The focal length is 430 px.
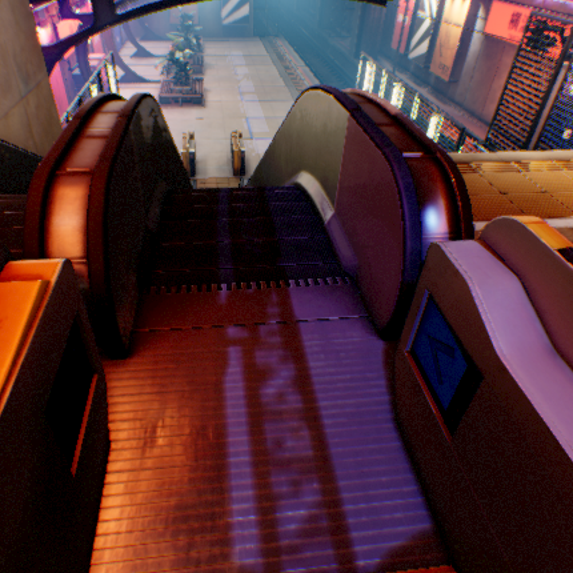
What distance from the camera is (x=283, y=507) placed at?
1.98 meters

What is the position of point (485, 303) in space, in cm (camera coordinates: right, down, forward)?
(69, 5, 155)

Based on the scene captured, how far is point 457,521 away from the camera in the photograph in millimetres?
1801

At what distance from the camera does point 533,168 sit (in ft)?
16.0

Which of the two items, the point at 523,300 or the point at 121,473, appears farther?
the point at 121,473

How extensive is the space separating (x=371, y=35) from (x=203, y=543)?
38.4 metres

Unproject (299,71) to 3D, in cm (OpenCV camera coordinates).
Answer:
(90, -1650, 3142)

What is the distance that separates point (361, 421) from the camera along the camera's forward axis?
232 centimetres

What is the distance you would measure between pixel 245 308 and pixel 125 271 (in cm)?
81

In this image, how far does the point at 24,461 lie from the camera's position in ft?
3.84

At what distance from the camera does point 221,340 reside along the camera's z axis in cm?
265

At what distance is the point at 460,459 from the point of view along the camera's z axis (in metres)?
1.74

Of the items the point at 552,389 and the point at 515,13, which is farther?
the point at 515,13

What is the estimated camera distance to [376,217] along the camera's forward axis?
2681mm

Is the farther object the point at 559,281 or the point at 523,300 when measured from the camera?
the point at 523,300

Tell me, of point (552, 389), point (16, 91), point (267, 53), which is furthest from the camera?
point (267, 53)

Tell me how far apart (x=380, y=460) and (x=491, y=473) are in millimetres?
699

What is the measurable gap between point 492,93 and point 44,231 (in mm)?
26011

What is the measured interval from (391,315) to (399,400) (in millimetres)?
517

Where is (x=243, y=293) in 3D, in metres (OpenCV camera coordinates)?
(-0.31, 0.04, 2.96)

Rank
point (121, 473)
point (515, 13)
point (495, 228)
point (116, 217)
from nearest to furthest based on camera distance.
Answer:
point (495, 228)
point (121, 473)
point (116, 217)
point (515, 13)

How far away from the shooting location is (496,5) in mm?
21549

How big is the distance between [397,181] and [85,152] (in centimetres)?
187
